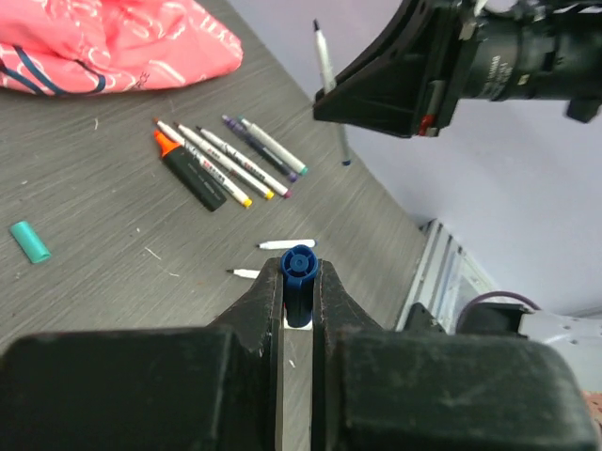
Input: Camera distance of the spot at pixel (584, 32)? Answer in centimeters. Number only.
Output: 23.3
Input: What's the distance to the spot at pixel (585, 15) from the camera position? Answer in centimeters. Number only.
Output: 23.8
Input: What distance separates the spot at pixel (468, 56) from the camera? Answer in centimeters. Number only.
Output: 22.8
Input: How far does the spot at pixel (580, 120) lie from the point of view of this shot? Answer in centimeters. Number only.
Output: 26.8
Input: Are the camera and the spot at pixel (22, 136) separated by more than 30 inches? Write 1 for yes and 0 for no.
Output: 0
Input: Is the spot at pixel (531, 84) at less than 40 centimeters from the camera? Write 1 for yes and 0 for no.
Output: 1
